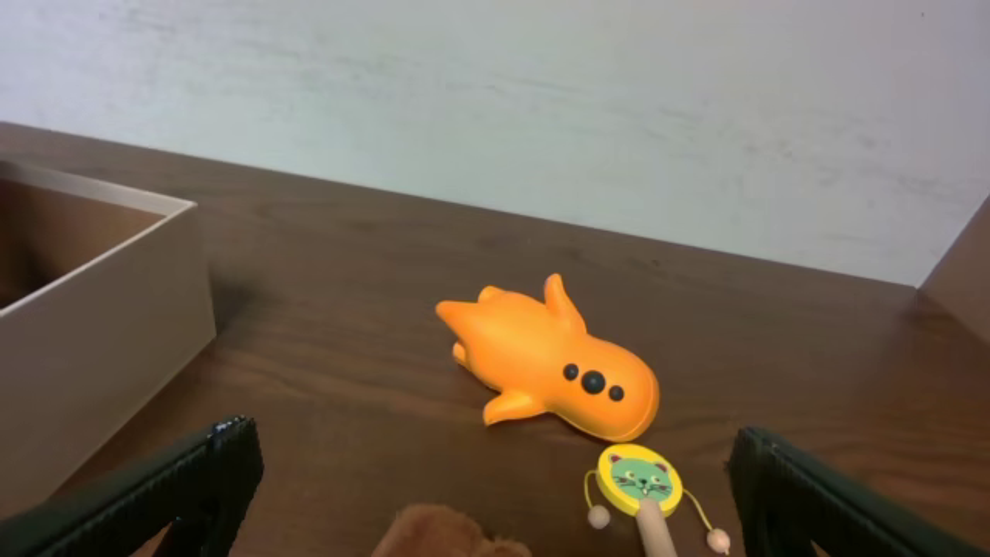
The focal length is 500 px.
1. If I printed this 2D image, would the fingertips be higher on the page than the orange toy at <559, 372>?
no
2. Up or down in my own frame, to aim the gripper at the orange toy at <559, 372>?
down
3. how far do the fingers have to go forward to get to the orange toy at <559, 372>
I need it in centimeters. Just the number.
18.0
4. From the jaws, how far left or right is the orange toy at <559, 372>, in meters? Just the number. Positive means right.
0.040
